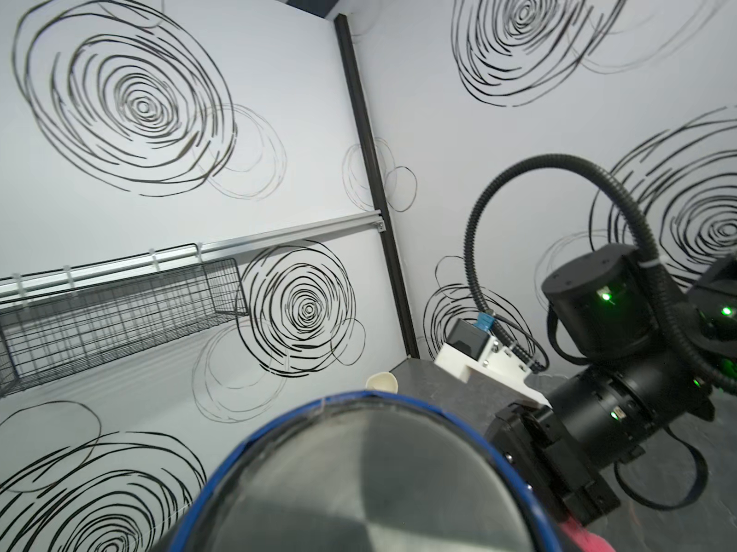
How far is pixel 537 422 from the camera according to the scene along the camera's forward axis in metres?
0.22

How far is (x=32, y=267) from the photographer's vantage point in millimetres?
447

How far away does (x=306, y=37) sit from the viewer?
2.643 feet

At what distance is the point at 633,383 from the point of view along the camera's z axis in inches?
8.73

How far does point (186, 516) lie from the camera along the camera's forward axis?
2.70 inches

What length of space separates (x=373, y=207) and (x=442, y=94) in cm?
33.1

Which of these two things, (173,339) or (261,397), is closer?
(173,339)

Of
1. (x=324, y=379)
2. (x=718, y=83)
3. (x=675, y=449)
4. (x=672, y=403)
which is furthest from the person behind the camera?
(x=324, y=379)

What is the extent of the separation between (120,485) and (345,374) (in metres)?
0.47

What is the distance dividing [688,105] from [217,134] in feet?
2.69

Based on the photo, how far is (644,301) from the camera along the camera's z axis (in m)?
0.22

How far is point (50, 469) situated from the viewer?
1.484ft

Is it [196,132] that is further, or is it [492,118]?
[492,118]

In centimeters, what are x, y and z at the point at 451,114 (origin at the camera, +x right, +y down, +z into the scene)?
(19.5, -35.6, 73.1)

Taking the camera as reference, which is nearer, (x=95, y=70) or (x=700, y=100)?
(x=700, y=100)

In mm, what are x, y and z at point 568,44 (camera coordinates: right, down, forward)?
(357, -387, 556)

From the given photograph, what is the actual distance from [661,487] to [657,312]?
317mm

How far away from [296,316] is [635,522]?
2.099ft

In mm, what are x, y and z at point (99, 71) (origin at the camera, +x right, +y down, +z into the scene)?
(-451, -321, 518)

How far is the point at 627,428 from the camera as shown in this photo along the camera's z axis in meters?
0.22

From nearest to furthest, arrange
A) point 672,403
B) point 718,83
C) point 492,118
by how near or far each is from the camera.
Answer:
point 672,403 < point 718,83 < point 492,118

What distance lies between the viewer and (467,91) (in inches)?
27.24

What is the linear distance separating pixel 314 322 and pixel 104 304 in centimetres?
40.7
